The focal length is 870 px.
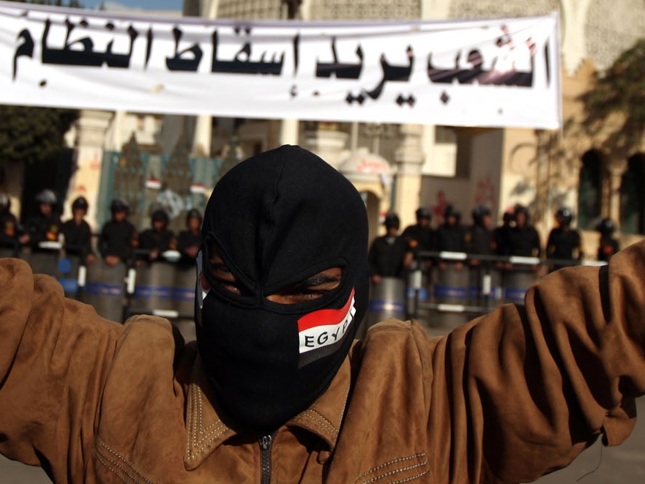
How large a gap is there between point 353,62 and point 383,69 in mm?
351

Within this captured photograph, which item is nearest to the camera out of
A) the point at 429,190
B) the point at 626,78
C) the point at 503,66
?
the point at 503,66

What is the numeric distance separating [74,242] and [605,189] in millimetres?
16293

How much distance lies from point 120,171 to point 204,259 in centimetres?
1535

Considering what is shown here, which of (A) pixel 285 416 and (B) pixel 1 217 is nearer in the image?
(A) pixel 285 416

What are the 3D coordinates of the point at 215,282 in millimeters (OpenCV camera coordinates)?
(-161, 58, 1313)

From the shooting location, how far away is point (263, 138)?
2779 centimetres

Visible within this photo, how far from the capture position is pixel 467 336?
1.44 meters

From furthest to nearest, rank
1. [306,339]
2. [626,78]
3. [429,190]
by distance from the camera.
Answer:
1. [429,190]
2. [626,78]
3. [306,339]

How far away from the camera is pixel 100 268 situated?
9.42 metres

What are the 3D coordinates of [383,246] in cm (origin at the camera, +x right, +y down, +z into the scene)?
(67, 3, 982)

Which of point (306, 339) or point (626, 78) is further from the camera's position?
point (626, 78)

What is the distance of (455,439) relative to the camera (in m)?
1.38

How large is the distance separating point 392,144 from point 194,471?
82.4 ft

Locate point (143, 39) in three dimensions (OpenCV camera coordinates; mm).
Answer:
(-2035, -2313, 9613)

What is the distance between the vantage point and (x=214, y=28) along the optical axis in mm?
9584

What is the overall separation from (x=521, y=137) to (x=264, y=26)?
14.3 meters

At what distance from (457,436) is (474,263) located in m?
9.99

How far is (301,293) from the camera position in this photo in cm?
130

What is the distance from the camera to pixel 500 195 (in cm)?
2327

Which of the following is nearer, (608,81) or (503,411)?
(503,411)

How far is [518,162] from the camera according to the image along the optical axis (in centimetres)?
2275

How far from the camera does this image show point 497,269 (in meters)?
11.5
